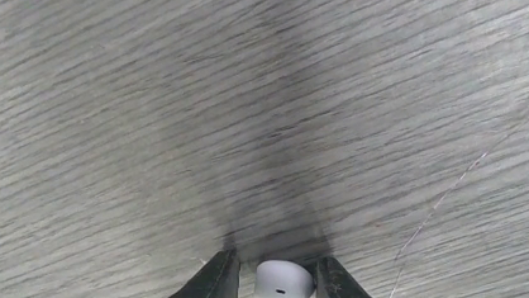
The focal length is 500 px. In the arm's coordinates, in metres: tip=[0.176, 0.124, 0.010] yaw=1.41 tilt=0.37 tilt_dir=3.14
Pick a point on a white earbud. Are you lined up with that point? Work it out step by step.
White earbud: at (284, 287)
Spot straight below the gripper: (274, 271)
Offset right in the image: about 0.002 m
Offset up in the image: about -0.002 m
Image right, in the arm's axes = (cos(yaw), sin(yaw)) = (cos(1.41), sin(1.41)) = (0.160, 0.987)
Image up, in the arm's axes = (-sin(yaw), cos(yaw)) = (-0.987, 0.160)
Move = offset right * image right + offset up * image up = 0.002 * (0.160, 0.987) + (-0.002) * (-0.987, 0.160) = (0.002, 0.002) m
Goal = tip + move = (0.176, 0.124) + (0.002, 0.002) = (0.178, 0.126) m
Distance to move = sqrt(0.002^2 + 0.002^2) = 0.003 m
Lined up (within 0.02 m)? 0.003 < 0.02, so yes
